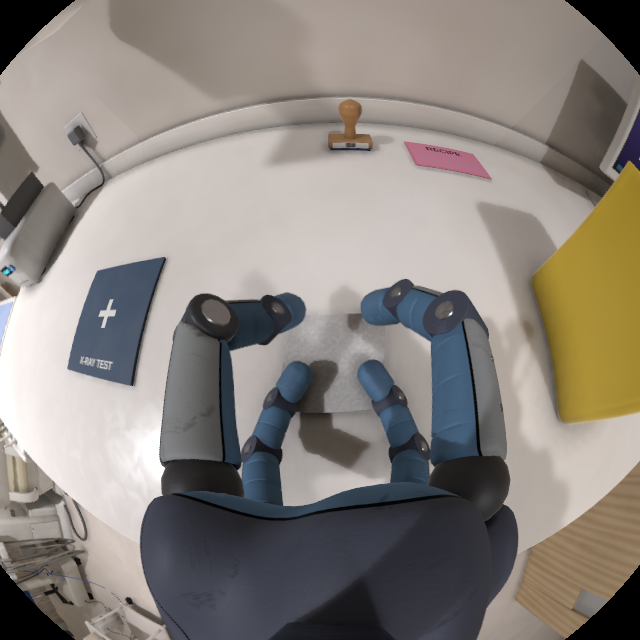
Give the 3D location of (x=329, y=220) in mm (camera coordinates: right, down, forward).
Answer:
(9, -98, 226)

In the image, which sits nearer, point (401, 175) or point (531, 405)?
point (531, 405)

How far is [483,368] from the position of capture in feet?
0.16

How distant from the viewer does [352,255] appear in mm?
208

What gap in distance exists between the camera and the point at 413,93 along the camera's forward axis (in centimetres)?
26.4

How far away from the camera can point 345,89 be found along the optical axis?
0.28 meters

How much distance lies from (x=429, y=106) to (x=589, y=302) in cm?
39.4

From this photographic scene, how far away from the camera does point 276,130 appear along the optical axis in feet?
1.08

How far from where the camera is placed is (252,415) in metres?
0.16

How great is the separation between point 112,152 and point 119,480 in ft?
2.06

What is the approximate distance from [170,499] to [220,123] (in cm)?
50.8

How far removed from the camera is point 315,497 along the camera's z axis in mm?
136

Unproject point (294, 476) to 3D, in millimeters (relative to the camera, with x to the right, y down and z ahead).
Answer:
(-18, 107, 142)

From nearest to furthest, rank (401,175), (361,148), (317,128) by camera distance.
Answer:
(401,175), (361,148), (317,128)

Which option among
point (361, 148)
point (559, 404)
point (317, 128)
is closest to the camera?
point (559, 404)

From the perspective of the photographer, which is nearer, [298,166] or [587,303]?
[587,303]

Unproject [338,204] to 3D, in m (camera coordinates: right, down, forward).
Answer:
(0.019, -0.121, 0.235)

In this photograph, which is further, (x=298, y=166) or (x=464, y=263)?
(x=298, y=166)

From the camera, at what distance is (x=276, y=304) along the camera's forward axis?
102 mm

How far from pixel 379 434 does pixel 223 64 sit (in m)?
0.54

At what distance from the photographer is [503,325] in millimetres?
173

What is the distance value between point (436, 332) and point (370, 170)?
273 mm

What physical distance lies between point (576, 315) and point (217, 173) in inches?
17.63
